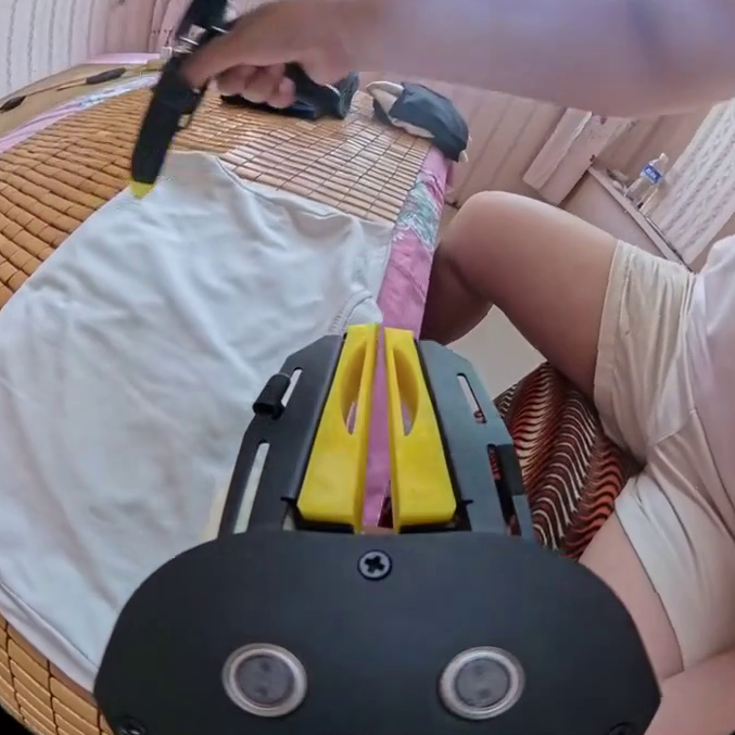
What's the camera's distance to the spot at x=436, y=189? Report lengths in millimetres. That's 478 millimetres.
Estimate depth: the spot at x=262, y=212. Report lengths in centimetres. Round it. About 27 centimetres.
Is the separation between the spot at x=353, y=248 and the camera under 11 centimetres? No
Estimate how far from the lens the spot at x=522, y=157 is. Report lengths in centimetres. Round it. I'd say 115 centimetres.
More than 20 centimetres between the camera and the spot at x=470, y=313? Yes
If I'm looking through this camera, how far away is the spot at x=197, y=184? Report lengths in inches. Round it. Approximately 10 inches.
